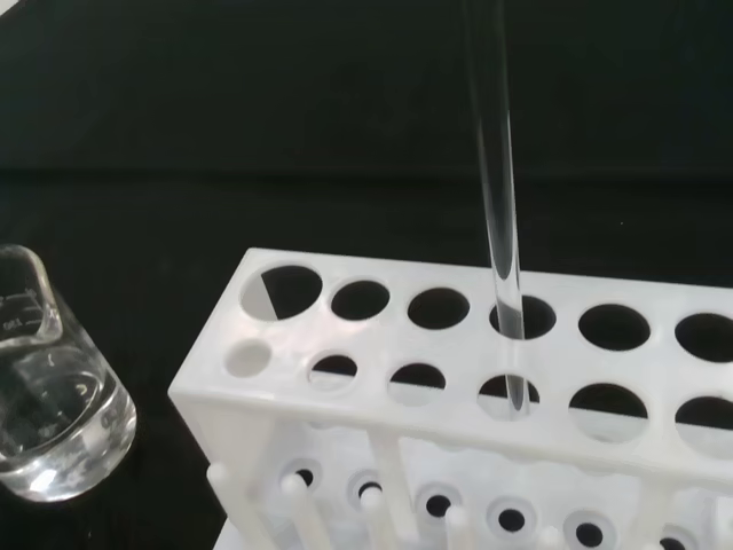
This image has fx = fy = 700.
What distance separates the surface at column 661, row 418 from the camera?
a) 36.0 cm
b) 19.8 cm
b)
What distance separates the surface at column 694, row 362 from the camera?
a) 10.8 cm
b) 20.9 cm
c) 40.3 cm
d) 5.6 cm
b)
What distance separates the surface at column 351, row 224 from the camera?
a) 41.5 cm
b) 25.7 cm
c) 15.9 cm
a)
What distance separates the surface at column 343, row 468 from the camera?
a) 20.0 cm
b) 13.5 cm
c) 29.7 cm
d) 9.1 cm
c)
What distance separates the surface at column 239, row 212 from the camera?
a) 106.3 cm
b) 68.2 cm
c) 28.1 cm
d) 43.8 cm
d)
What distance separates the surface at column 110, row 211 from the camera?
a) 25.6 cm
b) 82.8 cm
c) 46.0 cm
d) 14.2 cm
c)
